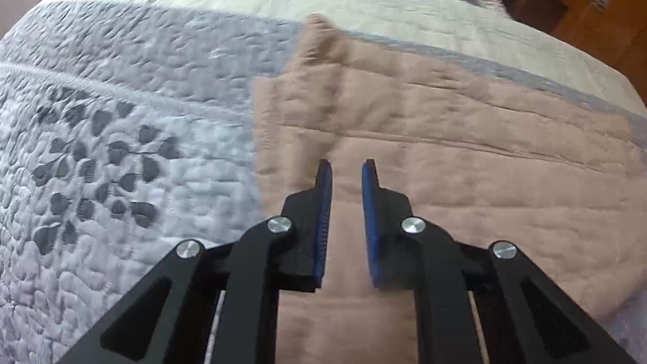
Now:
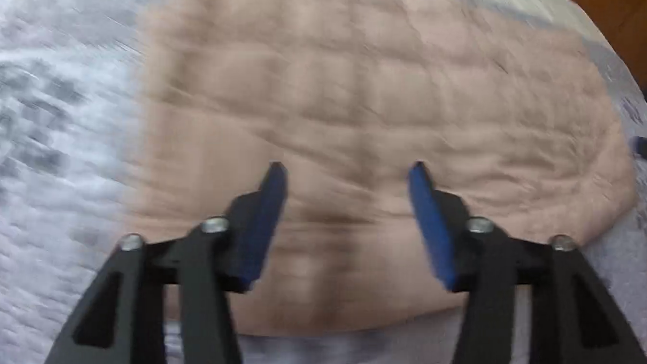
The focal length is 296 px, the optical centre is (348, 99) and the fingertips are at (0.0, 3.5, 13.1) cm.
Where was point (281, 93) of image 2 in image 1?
[399, 181]
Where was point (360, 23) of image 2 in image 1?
[459, 113]
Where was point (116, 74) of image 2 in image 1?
[218, 136]
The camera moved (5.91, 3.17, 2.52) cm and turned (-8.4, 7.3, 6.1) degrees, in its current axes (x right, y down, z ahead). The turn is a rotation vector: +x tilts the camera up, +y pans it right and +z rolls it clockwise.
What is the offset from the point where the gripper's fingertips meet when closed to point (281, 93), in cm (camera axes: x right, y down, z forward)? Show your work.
In image 1: (399, 181)
Lens distortion: small
Without the rotation = (399, 181) rotated by (8.4, -7.3, -6.1) degrees = (366, 131)
Disparity in x = 366 - 281 = 85 px
Pixels from centre = 366 - 348 = 18 px
Depth = (focal length * move right - pixels from centre * move ahead) / disparity = (296 * 5.91 - 18 * 2.52) / 85 = (1749.36 - 45.36) / 85 = 1704 / 85 = 20.0 cm
Right of the camera = (x - centre x) * depth / focal length = (281 - 348) * 20.0 / 296 = -4.5 cm
Down from the camera = (y - centre y) * depth / focal length = (93 - 99) * 20.0 / 296 = -0.4 cm
Offset = (right, down, depth) - fingertips = (-4.5, -0.4, 20.0) - (0.0, 3.5, 13.1) = (-4.5, -3.9, 6.9) cm
Between the fingers? no
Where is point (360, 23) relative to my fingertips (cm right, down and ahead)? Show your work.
In image 1: (459, 113)
Lens distortion: too large to triangulate
Depth by eye ≈ 25.7 cm
Right of the camera = (x - centre x) * depth / focal length = (360 - 348) * 25.7 / 296 = 1.0 cm
Down from the camera = (y - centre y) * depth / focal length = (23 - 99) * 25.7 / 296 = -6.6 cm
Offset = (right, down, depth) - fingertips = (1.0, -6.6, 25.7) - (0.0, 3.5, 13.1) = (1.0, -10.1, 12.6) cm
Between the fingers? no
